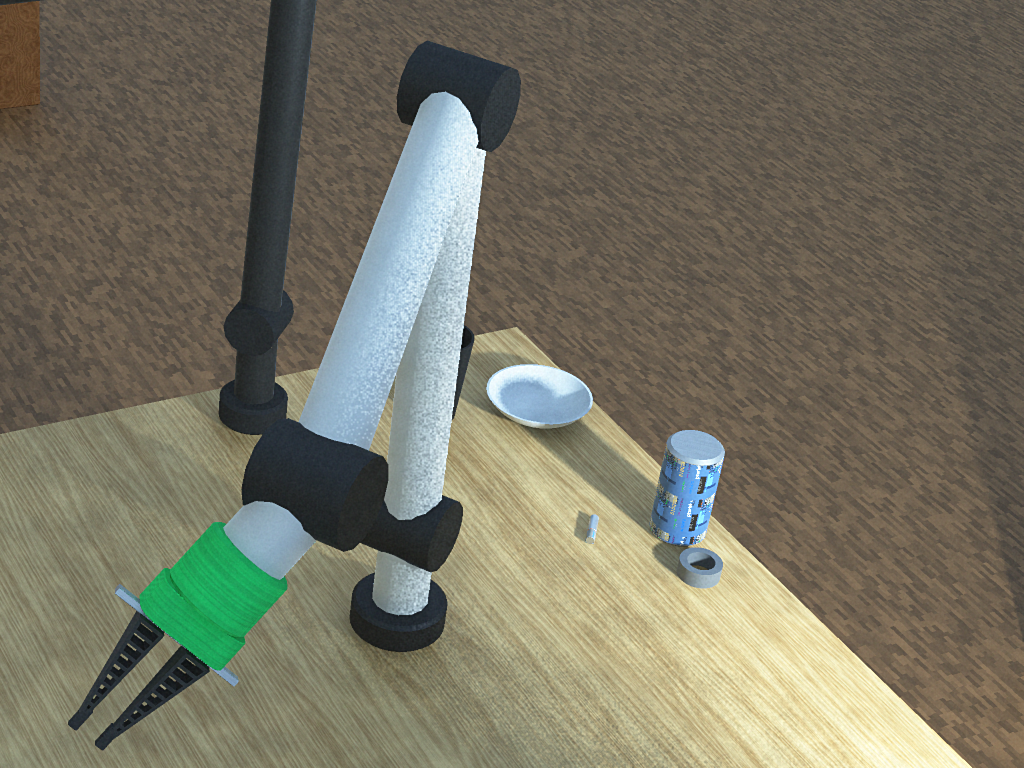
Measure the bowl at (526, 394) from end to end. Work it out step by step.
Actual size: about 13.0 cm
Edges: (487, 391), (592, 401)
Apparent size = sqrt((592 - 487)^2 + (401 - 391)^2) = 105 px
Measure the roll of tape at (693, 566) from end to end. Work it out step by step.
Actual size: about 4.8 cm
Edges: (678, 563), (721, 572)
Apparent size = sqrt((721 - 678)^2 + (572 - 563)^2) = 44 px
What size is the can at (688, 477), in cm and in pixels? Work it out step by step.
Actual size: about 13.4 cm
Edges: (673, 545), (699, 431)
Apparent size = sqrt((699 - 673)^2 + (545 - 431)^2) = 117 px
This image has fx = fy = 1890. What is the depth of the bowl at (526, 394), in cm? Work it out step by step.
Distance = focal length * actual size / apparent size = 1890 * 13.0 / 105 = 234.0 cm
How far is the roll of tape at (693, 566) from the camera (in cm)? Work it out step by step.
Distance = focal length * actual size / apparent size = 1890 * 4.8 / 44 = 206.2 cm
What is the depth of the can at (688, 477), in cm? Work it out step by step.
Distance = focal length * actual size / apparent size = 1890 * 13.4 / 117 = 216.5 cm
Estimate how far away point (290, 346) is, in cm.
405.9
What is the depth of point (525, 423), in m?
2.28
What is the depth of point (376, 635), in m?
1.93
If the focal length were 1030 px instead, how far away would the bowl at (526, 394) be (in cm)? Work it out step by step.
Distance = focal length * actual size / apparent size = 1030 * 13.0 / 105 = 127.5 cm
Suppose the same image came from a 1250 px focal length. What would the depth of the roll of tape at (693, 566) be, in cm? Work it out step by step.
Distance = focal length * actual size / apparent size = 1250 * 4.8 / 44 = 136.4 cm
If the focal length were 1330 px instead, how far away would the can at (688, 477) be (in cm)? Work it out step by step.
Distance = focal length * actual size / apparent size = 1330 * 13.4 / 117 = 152.3 cm
